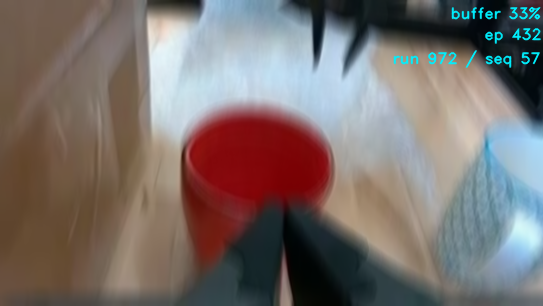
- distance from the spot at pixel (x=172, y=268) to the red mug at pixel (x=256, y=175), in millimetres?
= 94
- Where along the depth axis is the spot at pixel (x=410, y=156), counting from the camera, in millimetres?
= 410
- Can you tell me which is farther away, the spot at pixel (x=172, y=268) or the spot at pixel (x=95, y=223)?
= spot at pixel (x=172, y=268)
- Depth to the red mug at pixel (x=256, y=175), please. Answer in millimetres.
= 266
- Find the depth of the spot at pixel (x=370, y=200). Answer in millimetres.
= 357
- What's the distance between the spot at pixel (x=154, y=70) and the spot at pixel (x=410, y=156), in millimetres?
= 303
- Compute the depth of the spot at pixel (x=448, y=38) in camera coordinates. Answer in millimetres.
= 618
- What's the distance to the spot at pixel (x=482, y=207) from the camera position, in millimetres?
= 261
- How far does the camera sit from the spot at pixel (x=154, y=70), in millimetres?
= 449
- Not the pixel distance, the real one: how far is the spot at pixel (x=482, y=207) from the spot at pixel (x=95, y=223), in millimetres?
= 250
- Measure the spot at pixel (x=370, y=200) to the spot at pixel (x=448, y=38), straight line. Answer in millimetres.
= 390
